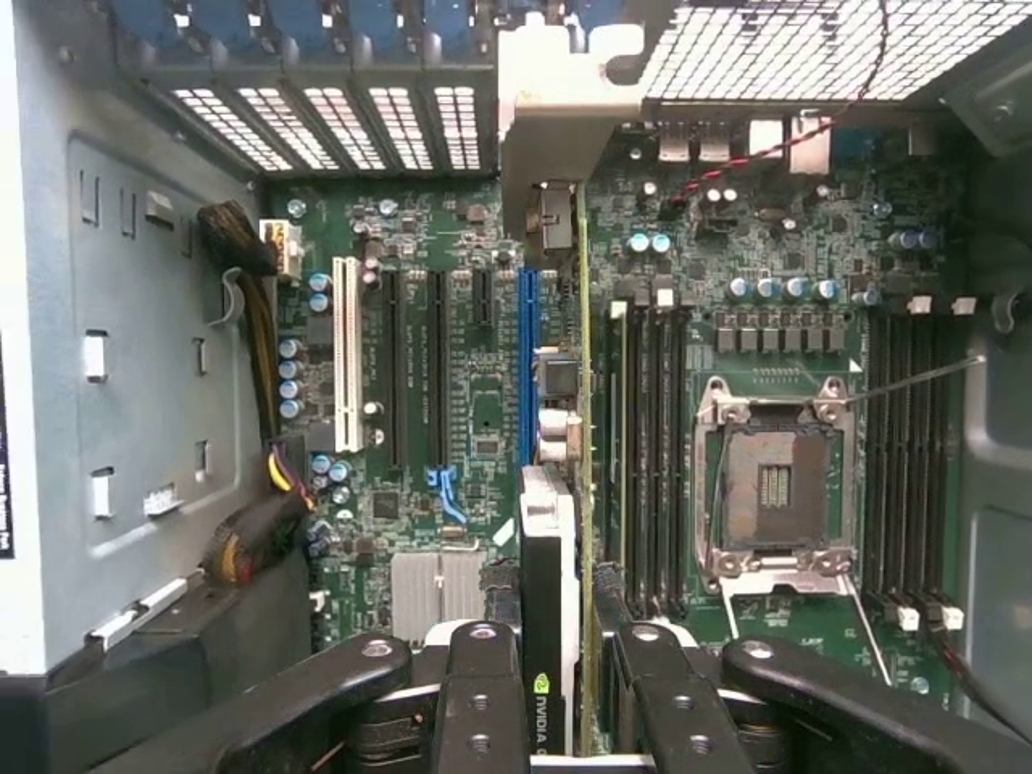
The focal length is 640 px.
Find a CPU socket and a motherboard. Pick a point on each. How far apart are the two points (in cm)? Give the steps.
CPU socket: pixel (776, 458), depth ≈ 29.6 cm
Motherboard: pixel (771, 294), depth ≈ 29.4 cm
Difference in the image plane ≈ 7.7 cm
Depth difference = 29.6 - 29.4 = 0.2 cm
Distance = √(difference in the image plane² + depth difference²) = √(7.7² + 0.2²) = 7.7 cm
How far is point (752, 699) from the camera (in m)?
0.10
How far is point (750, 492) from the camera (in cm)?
29.7
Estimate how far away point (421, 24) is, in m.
0.18
